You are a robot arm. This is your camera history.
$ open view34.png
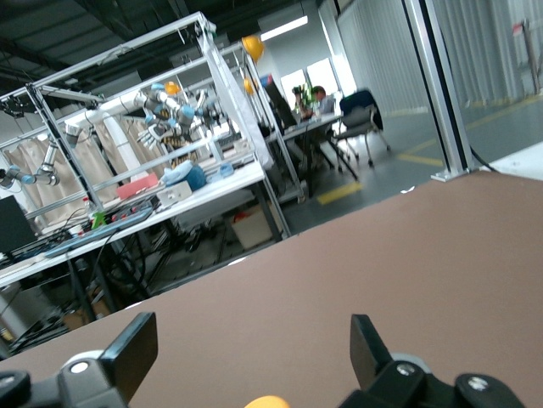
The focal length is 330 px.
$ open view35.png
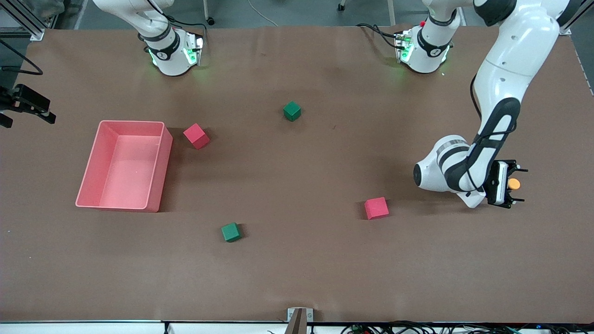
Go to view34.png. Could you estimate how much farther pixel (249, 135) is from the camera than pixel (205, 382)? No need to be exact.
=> Approximately 193 cm
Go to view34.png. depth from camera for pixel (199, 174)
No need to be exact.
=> Approximately 212 cm
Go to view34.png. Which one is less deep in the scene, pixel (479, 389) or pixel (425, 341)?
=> Pixel (479, 389)
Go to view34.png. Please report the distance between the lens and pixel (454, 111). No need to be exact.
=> Approximately 58 cm
